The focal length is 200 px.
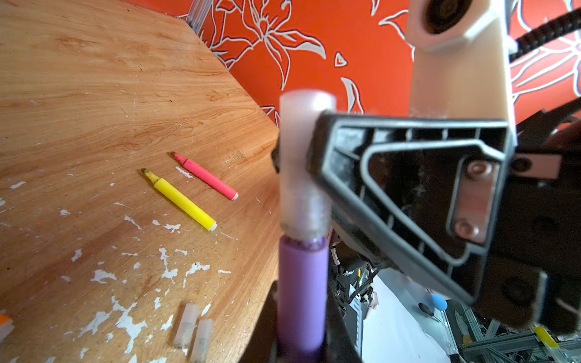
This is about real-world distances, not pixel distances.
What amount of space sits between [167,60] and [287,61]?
34.2 cm

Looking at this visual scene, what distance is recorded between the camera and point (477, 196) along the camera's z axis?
7.4 centimetres

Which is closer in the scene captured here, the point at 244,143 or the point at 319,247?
the point at 319,247

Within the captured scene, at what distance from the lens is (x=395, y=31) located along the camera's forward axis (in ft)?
1.782

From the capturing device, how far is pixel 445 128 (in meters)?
0.067

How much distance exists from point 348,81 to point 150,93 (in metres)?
0.509

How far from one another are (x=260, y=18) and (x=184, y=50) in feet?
0.832

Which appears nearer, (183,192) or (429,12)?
(429,12)

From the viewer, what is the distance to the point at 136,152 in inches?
11.53

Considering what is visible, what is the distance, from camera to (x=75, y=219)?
0.687 ft

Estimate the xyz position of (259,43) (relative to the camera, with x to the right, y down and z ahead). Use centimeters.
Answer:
(-11.7, -39.7, 66.1)

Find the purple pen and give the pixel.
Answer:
(301, 283)

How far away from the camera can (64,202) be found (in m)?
0.211

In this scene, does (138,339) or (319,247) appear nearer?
(319,247)

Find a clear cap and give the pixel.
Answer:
(305, 175)

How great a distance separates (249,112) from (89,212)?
431 mm

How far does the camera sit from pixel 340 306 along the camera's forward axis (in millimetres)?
391

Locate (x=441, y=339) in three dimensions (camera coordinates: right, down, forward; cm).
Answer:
(43.5, 45.9, 60.6)

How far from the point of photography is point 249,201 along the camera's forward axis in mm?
389
